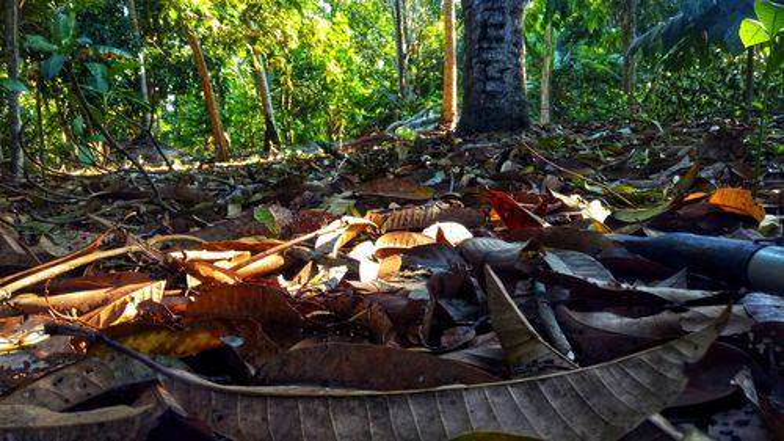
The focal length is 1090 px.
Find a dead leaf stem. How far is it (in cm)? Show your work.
Location: (577, 174)
Opposite edges: (521, 143), (634, 204)
Span in the image = √((634 − 521)² + (204 − 143)²) = 128 px
Physical span ≈ 21.3 cm
Distance = focal length × physical span / span in the image = 1090 × 21.3 / 128 = 181.4 cm
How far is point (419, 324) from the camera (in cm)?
111.0
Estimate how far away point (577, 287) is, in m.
1.11
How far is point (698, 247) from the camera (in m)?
1.15
